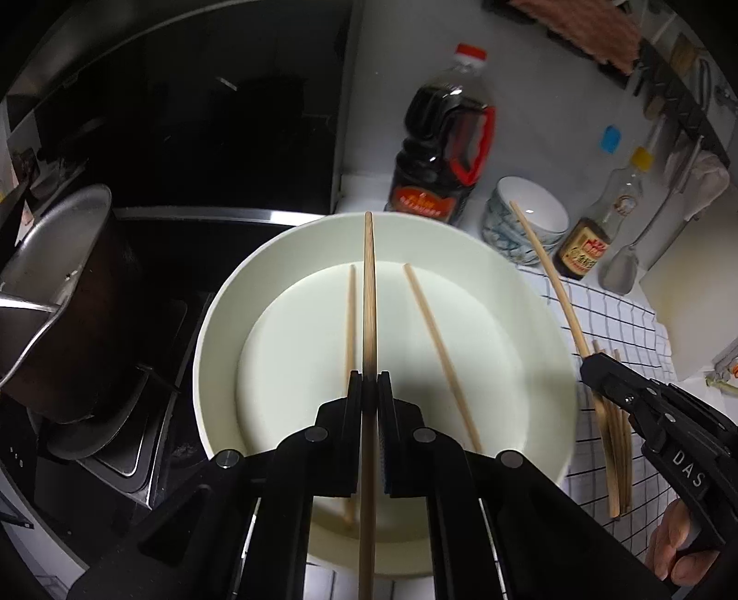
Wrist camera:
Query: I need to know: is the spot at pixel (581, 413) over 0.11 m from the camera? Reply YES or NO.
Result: YES
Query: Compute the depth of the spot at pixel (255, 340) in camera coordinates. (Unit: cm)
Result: approximately 22.7 cm
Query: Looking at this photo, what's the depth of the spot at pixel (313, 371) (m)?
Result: approximately 0.221 m
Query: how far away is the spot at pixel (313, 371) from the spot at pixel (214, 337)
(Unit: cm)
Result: approximately 8.3 cm
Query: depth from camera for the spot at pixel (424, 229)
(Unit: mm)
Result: approximately 270 mm
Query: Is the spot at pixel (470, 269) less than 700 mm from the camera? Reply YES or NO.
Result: YES
